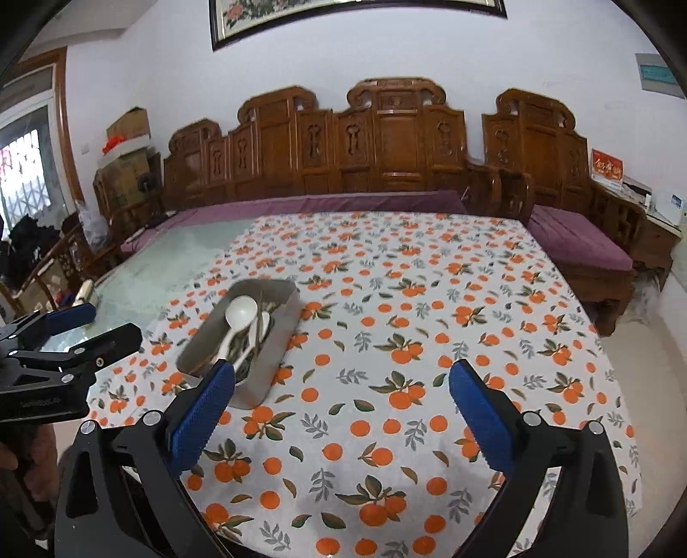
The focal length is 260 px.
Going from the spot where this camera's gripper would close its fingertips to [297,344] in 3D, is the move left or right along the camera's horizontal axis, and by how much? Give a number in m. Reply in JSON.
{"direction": "left", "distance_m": 0.066}

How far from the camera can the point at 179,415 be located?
0.070 meters

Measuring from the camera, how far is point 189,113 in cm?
136.6

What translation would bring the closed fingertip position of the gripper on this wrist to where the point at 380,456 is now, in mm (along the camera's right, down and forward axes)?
(38, 137, 103)

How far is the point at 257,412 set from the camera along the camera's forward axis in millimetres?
287

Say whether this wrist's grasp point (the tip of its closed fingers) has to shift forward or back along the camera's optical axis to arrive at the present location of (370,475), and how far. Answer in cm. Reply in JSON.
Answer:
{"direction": "forward", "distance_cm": 8.7}

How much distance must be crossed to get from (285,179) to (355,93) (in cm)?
64.0

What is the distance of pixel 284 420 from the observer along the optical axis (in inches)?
10.95

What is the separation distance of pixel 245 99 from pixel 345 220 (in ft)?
4.237

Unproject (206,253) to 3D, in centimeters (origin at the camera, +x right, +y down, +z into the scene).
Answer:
(-39.0, -10.3, 68.7)

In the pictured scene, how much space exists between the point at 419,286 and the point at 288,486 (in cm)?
37.3

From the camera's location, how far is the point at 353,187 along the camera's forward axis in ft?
4.411

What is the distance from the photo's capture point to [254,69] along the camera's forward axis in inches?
44.88

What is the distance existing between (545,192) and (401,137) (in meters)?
0.847

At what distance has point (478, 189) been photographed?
0.880 m

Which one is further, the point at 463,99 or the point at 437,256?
the point at 463,99

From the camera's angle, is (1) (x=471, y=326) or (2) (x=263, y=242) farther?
(2) (x=263, y=242)

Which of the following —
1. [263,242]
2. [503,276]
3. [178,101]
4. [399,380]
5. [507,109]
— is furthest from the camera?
[178,101]

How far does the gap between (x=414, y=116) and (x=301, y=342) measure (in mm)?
1297

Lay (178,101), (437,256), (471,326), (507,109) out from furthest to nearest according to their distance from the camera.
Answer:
(178,101)
(507,109)
(437,256)
(471,326)

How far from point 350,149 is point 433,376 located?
1.296 meters

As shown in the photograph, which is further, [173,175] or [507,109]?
[173,175]

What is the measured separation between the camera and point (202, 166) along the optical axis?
1524 millimetres

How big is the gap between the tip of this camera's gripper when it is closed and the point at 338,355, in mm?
231

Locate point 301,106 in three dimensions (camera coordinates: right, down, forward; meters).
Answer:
(-0.231, -1.048, 1.241)

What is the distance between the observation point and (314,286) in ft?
1.608

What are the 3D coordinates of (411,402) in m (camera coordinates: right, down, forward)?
(0.080, 0.132, 0.281)
